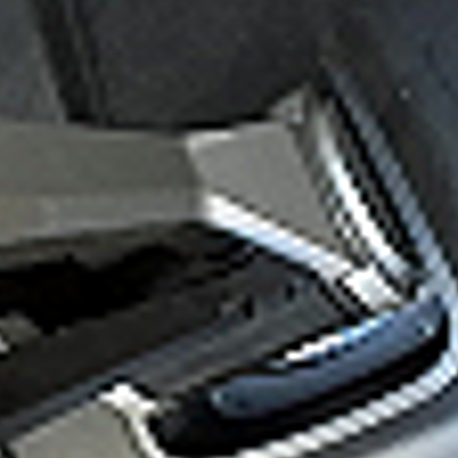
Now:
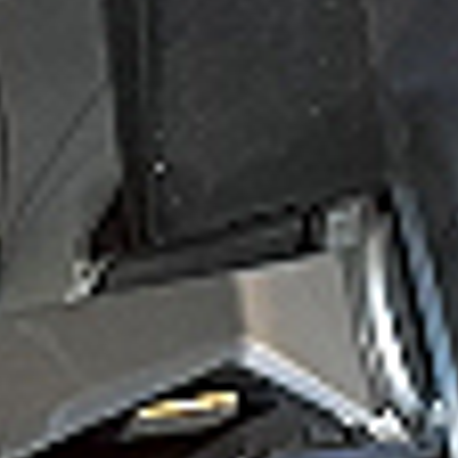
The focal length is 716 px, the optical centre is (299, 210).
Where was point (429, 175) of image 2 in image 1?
[365, 64]
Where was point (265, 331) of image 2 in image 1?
[222, 183]
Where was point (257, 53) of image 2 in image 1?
[182, 5]
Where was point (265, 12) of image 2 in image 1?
out of view
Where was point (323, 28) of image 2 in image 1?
out of view
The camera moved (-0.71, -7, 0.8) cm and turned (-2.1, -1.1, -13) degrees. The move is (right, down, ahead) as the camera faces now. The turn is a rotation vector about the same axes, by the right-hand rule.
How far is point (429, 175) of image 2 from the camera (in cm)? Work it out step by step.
Match in image 1: (365, 64)
Lens distortion: small
With the camera's turn undone = (365, 64) rotated by (2.1, 1.1, 13) degrees = (414, 57)
Disparity in y = 57 − 175 = -118 px
Pixels from centre = 57 − 210 = -153 px
Depth = (focal length × move down − pixels from centre × move ahead) ÷ disparity = (716 × (-7) − (-153) × 0.8) ÷ (-118) = (-5012 − (-122.4)) ÷ (-118) = -4889.6 ÷ (-118) = 41.4 cm
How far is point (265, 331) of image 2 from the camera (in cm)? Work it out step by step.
Match in image 1: (222, 183)
Lens distortion: small
With the camera's turn undone = (222, 183) rotated by (2.1, 1.1, 13) degrees = (247, 142)
Disparity in y = 142 − 331 = -189 px
Pixels from centre = 142 − 210 = -68 px
Depth = (focal length × move down − pixels from centre × move ahead) ÷ disparity = (716 × (-7) − (-68) × 0.8) ÷ (-189) = (-5012 − (-54.4)) ÷ (-189) = -4957.6 ÷ (-189) = 26.2 cm
